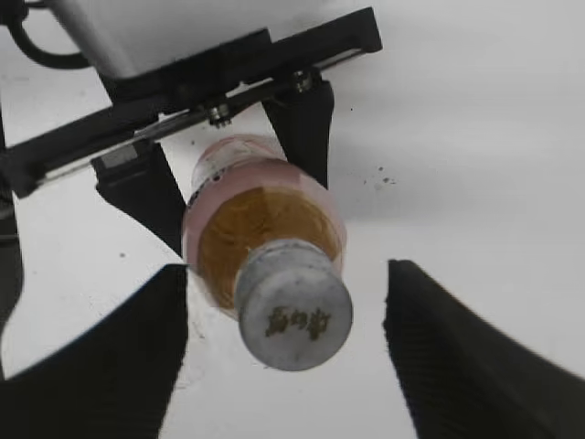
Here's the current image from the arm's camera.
Estimate depth: the spot at pixel column 121, row 161. Answer: 177 mm.
Now determine: the silvery cap at pixel column 294, row 316 or the spot at pixel column 528, row 148, which is farther from the camera? Answer: The spot at pixel column 528, row 148.
If I'm looking through this camera, how far away is the spot at pixel column 34, row 68? Answer: 285 mm.
So which is further, the spot at pixel column 464, row 382 or the spot at pixel column 278, row 113? Answer: The spot at pixel column 278, row 113.
